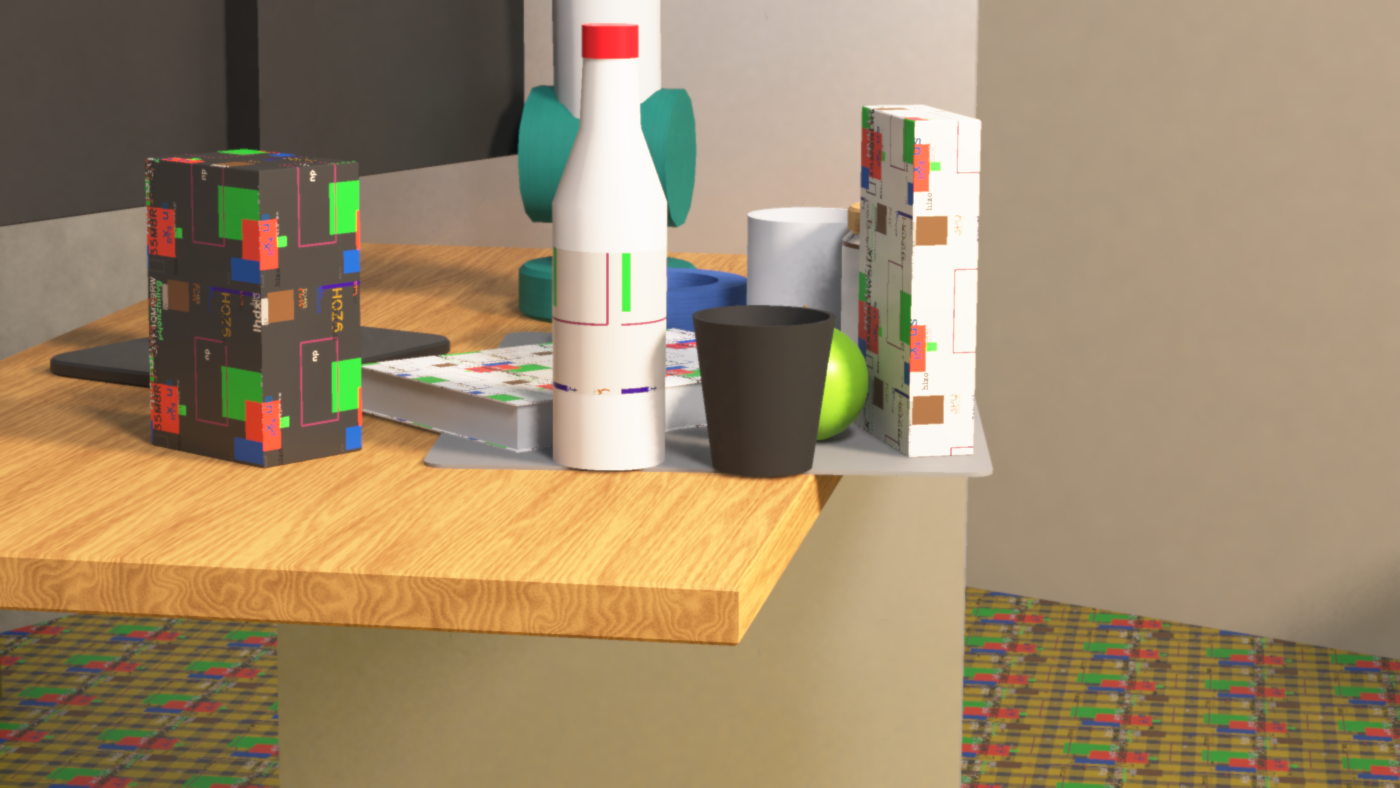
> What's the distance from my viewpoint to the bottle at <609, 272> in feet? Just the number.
5.4
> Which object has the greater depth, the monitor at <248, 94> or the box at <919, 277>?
monitor
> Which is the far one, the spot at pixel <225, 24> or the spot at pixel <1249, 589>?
spot at pixel <1249, 589>
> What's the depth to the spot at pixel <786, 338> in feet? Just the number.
5.3
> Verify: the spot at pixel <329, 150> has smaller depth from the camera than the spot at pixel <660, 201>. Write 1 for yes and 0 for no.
0
